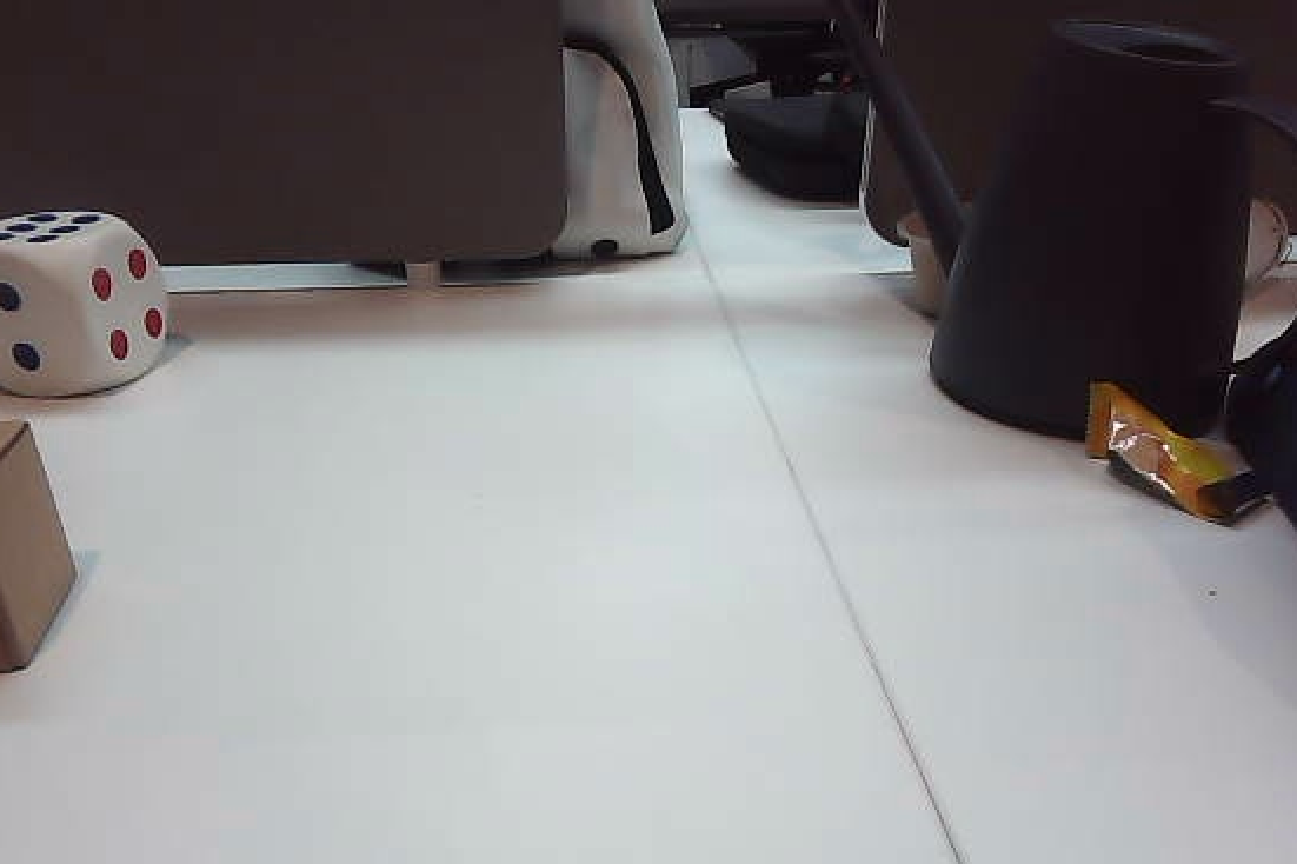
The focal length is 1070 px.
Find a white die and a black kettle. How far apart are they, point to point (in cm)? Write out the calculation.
White die: pixel (62, 297), depth ≈ 55.0 cm
Black kettle: pixel (1102, 224), depth ≈ 48.1 cm
Difference in the image plane ≈ 50.0 cm
Depth difference = 55.0 − 48.1 = 6.9 cm
Total distance = √(difference in the image plane² + depth difference²) = √(50.0² + 6.9²) = 50.5 cm
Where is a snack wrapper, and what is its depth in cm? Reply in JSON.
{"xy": [1166, 455], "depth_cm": 47.0}
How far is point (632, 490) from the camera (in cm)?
48.2
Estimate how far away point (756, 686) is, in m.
0.359
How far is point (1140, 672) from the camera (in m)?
0.363
